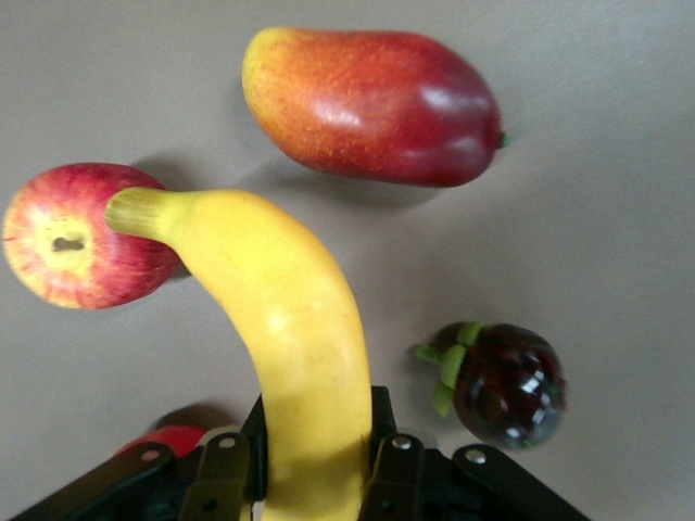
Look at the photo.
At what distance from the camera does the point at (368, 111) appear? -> 17.1 cm
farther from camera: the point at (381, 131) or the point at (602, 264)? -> the point at (602, 264)
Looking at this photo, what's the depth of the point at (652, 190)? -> 22.5 cm
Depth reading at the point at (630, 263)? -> 23.3 cm
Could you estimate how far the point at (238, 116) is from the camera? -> 22.8 cm
